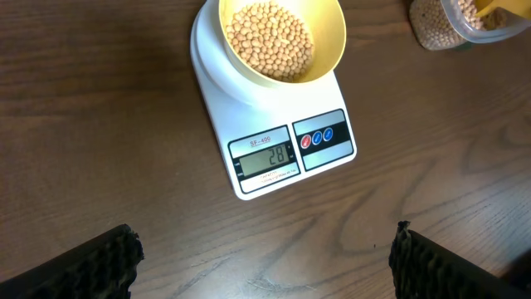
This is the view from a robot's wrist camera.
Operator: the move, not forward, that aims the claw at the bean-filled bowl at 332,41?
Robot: 63 mm right, 51 mm up
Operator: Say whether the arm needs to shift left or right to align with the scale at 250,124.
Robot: left
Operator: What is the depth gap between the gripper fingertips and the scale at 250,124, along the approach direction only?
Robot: about 187 mm
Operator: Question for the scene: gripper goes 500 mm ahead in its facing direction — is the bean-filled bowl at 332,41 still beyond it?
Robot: no
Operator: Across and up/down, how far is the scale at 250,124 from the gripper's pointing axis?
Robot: 18 mm left, 27 mm down
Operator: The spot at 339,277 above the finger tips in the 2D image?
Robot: no
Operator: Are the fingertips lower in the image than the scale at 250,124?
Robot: yes
